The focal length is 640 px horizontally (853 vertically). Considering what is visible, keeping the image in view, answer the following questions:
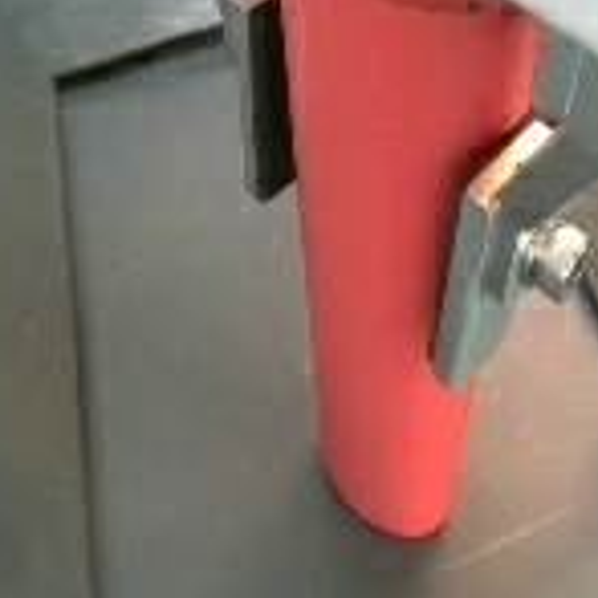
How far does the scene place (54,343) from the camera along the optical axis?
254mm

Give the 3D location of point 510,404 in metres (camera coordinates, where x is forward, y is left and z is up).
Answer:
(0.239, -0.081, -0.030)

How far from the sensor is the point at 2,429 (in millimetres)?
217

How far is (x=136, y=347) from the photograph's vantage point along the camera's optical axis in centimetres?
26.8

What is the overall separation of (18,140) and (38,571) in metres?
0.162

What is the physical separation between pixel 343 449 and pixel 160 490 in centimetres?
7.4

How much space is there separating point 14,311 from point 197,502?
0.295 feet

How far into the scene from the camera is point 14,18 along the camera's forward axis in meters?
0.345

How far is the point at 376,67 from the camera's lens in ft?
0.376

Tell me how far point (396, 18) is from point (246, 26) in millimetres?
47

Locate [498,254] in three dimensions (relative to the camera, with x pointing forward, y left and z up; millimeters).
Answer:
(121, -38, 6)

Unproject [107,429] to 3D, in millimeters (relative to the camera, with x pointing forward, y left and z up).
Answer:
(250, 75, -38)

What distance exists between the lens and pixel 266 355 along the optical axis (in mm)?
260

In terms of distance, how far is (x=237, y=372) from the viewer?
257mm

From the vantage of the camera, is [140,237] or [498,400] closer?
[498,400]

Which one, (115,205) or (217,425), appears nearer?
(217,425)

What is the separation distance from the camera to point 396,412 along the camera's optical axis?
0.178 m

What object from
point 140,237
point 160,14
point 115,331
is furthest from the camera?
point 160,14

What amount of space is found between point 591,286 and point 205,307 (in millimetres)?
161

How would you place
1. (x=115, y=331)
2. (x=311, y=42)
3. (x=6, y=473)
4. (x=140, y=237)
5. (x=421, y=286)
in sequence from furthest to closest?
(x=140, y=237) → (x=115, y=331) → (x=6, y=473) → (x=421, y=286) → (x=311, y=42)

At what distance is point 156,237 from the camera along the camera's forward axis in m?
0.298

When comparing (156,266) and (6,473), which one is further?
(156,266)
